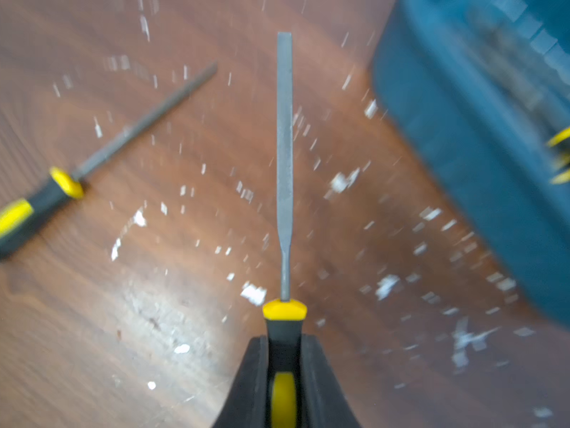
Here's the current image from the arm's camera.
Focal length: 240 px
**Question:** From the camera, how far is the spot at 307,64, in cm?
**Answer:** approximately 18.6 cm

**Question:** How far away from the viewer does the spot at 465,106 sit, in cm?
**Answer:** approximately 12.0 cm

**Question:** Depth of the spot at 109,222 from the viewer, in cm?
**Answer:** approximately 14.3 cm

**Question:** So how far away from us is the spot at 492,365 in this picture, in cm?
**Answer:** approximately 15.9 cm

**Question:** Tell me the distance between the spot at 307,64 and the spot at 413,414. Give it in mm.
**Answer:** approximately 229 mm

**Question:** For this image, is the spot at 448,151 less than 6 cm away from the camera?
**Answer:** no

